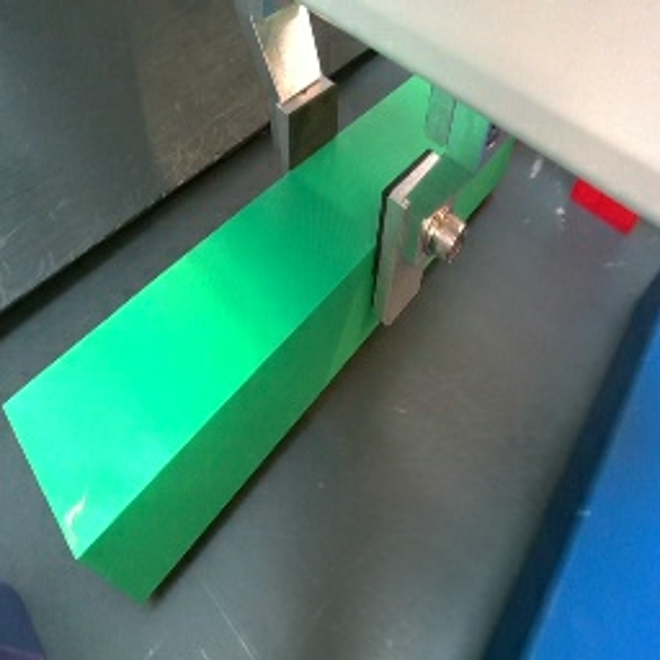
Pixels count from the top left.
Input: Camera distance of the point at (522,166) in inches?
Output: That's 8.6 inches.
Input: Camera distance of the point at (207,413) in inches?
Output: That's 4.2 inches.
Input: Camera distance of the point at (63,604) in inches?
Output: That's 4.6 inches.
Input: Camera distance of the point at (292,86) in inches?
Output: That's 5.7 inches.
Input: Camera distance of the point at (135,155) in inches?
Output: That's 7.1 inches.
